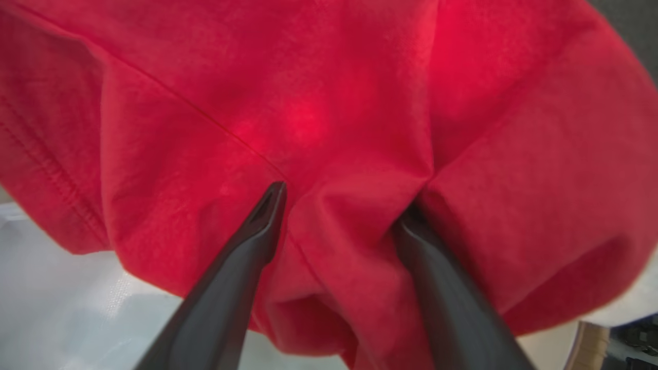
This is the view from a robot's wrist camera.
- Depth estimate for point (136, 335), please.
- ~14.4 centimeters
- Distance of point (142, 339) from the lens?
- ~14.6 centimeters
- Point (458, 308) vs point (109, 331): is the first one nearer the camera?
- yes
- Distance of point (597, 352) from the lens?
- ~10.9 centimeters
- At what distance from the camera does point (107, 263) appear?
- ~13.2 centimeters
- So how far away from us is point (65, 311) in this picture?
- ~11.8 centimeters
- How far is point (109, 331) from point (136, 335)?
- ~1.5 centimeters
